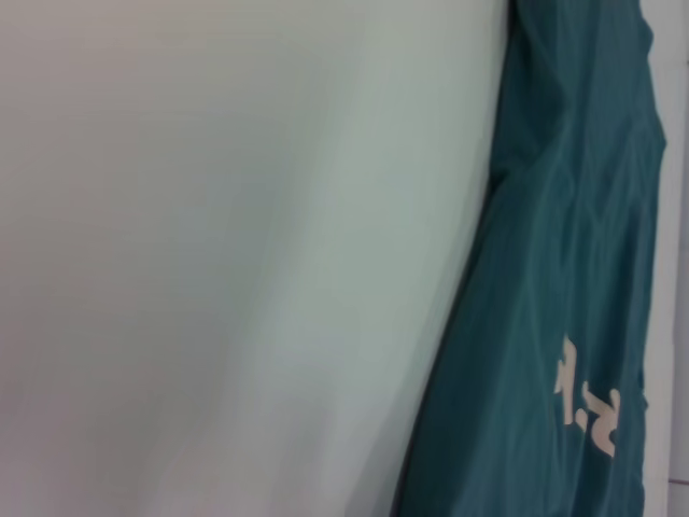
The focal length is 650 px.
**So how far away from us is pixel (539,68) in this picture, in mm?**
310

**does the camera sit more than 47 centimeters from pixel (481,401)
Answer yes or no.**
No.

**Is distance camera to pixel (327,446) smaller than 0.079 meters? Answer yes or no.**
No.

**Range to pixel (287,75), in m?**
0.17

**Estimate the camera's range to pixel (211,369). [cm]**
15

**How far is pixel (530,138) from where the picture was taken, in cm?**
31

